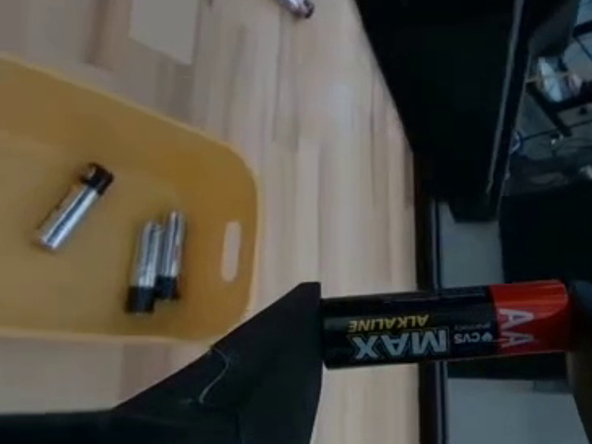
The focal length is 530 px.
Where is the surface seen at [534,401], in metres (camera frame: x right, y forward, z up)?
(1.094, 2.279, -0.830)

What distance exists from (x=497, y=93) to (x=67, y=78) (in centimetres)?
20.9

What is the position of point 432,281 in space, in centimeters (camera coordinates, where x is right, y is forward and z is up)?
(13.1, 49.1, -5.7)

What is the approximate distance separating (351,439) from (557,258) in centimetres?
223.8

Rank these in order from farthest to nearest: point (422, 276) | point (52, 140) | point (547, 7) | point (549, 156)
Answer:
point (549, 156) → point (422, 276) → point (52, 140) → point (547, 7)

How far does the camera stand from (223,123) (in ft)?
1.21

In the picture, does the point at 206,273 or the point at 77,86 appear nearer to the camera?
the point at 77,86

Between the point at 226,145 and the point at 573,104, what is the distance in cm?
316.4

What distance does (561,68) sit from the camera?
3.14 m

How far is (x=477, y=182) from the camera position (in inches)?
3.88

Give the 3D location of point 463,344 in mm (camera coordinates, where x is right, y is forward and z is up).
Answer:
(31, 94, -23)

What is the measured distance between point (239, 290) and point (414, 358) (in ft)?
0.66

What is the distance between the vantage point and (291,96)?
0.41 m

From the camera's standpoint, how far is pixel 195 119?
13.90 inches

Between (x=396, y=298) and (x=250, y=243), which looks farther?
(x=250, y=243)

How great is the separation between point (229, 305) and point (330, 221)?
0.16 metres

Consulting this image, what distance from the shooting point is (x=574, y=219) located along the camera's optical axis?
2298 mm

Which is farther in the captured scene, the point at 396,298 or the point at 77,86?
the point at 77,86

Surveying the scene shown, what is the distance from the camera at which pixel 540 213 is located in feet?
7.97

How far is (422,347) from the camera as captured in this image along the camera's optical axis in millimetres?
94

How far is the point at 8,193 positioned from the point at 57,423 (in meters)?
0.26

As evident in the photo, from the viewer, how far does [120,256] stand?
30.3 centimetres

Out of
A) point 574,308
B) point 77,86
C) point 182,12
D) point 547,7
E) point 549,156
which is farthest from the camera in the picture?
point 549,156
